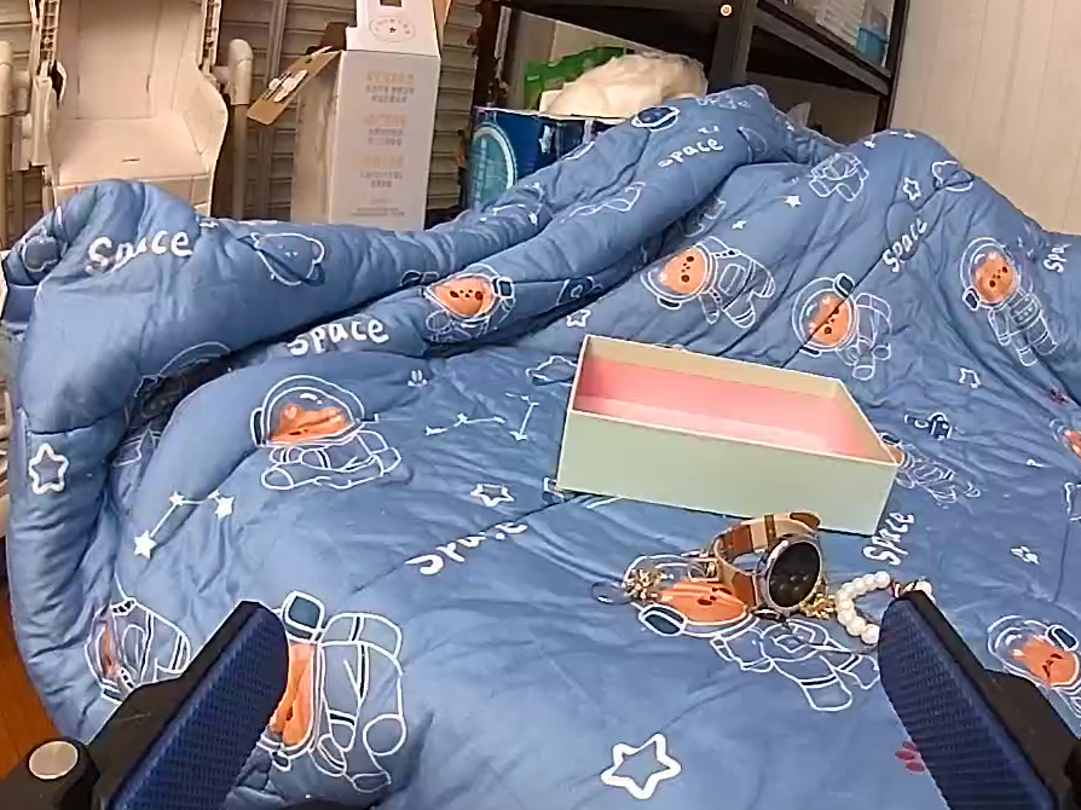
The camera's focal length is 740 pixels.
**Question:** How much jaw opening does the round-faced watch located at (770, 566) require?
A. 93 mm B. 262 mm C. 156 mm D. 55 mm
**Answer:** D

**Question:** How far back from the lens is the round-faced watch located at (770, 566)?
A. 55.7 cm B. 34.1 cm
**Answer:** B

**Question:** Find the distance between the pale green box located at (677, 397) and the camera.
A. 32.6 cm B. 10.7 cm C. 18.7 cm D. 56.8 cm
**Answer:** D

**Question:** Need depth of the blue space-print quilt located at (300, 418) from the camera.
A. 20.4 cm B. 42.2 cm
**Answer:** B

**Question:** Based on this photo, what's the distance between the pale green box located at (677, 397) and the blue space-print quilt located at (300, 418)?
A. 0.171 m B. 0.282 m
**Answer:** B

